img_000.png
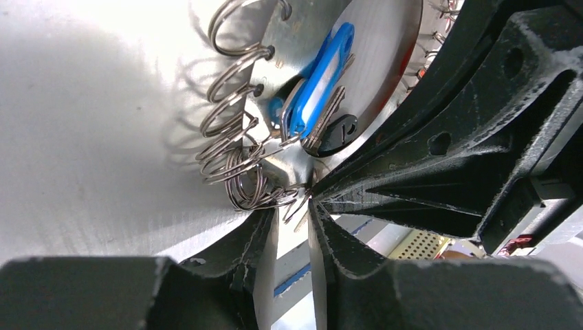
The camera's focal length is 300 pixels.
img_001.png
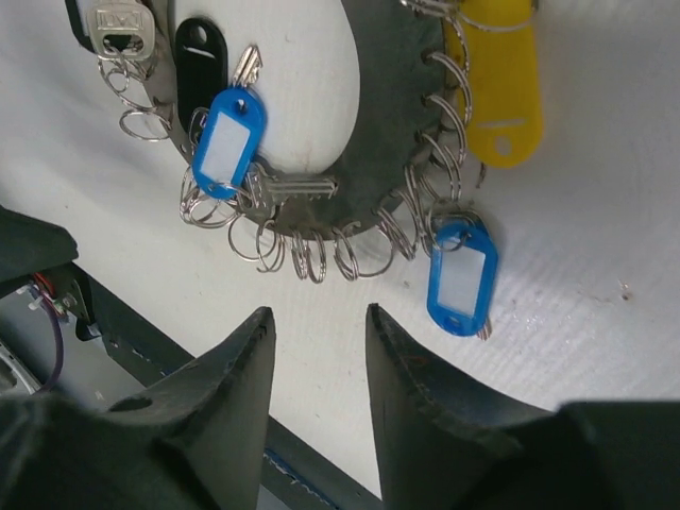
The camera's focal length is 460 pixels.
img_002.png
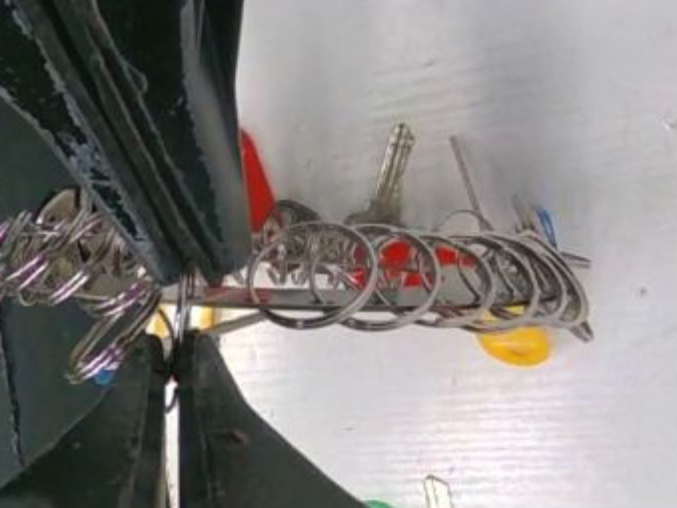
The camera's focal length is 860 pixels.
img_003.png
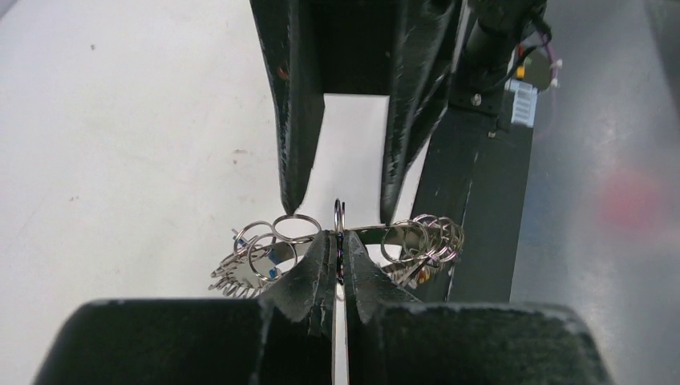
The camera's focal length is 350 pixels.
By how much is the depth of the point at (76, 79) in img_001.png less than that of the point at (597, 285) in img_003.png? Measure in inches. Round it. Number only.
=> 6
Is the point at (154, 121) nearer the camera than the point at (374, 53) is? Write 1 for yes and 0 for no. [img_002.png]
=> 1
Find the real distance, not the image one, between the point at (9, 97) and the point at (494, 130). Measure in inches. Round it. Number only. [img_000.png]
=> 5
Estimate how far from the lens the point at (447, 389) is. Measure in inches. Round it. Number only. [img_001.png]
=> 3
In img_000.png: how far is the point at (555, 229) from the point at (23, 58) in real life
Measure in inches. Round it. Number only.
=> 6
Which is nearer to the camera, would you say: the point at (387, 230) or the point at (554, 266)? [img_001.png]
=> point at (554, 266)
